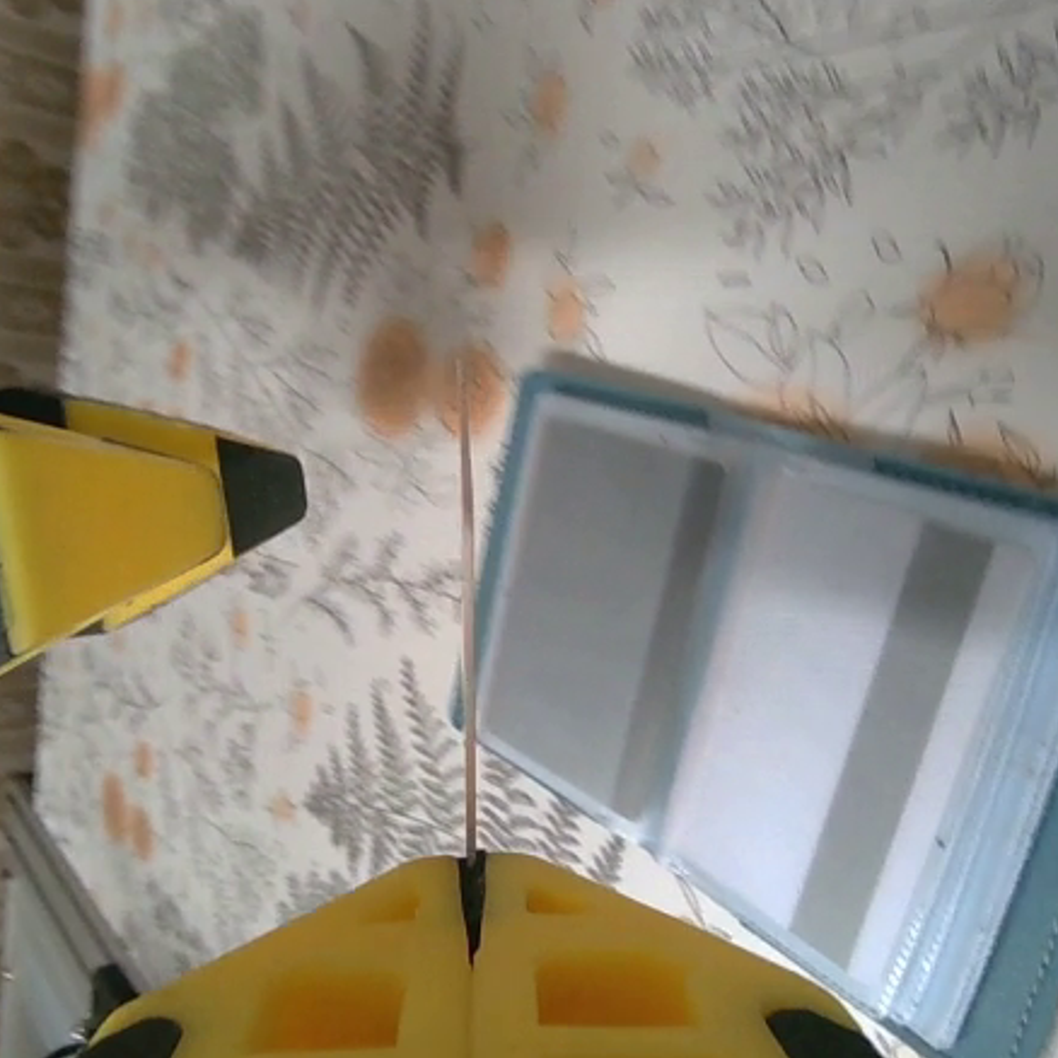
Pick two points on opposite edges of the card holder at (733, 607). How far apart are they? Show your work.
Physical size: about 9.8 cm
Edge pixels: (758, 931), (881, 456)
Size in pixels = sqrt((881 - 758)^2 + (931 - 456)^2) = 491 px
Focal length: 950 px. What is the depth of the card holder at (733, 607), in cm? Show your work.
Depth = focal length * physical size / size in pixels = 950 * 9.8 / 491 = 19.0 cm
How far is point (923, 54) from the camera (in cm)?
17.7
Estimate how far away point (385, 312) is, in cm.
31.4
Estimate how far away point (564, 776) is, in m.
0.232
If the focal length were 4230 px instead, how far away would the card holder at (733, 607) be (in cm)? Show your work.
Depth = focal length * physical size / size in pixels = 4230 * 9.8 / 491 = 84.4 cm
